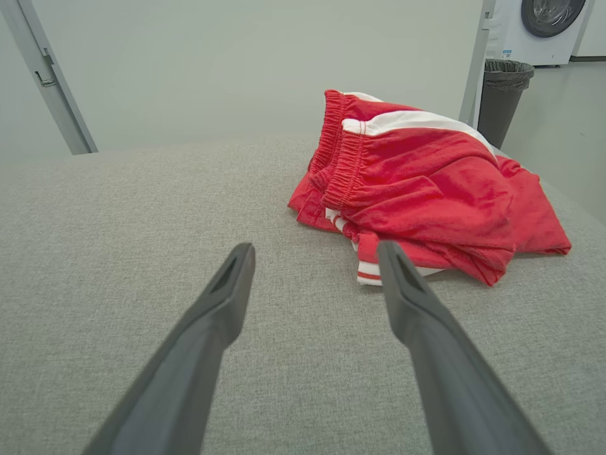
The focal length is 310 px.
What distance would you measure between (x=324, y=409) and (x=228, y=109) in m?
0.69

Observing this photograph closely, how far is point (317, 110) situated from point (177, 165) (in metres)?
0.44

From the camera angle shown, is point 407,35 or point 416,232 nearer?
point 416,232

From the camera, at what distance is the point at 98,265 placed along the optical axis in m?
0.25

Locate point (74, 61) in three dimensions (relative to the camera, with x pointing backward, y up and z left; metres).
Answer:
(-0.650, 0.357, 0.490)

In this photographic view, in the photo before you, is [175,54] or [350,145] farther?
[175,54]

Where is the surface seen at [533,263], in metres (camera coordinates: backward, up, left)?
(-0.236, -0.028, -0.178)

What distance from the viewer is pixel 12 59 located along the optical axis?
0.63m

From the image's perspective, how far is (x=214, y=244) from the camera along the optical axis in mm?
261

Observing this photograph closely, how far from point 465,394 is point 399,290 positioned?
0.03 metres

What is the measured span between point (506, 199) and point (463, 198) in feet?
0.09

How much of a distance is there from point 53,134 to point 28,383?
2.501ft

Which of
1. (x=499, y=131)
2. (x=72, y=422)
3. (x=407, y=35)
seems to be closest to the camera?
(x=72, y=422)

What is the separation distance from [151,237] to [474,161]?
0.888 feet

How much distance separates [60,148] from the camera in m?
0.75

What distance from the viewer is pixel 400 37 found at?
2.120ft

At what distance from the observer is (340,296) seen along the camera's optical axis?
0.22m

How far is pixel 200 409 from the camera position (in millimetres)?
65

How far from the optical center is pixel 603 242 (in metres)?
0.26

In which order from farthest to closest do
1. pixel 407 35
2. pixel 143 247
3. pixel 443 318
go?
pixel 407 35 > pixel 143 247 > pixel 443 318

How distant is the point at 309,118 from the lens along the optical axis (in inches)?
29.10

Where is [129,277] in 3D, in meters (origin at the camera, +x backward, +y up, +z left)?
(-0.239, -0.039, 0.134)
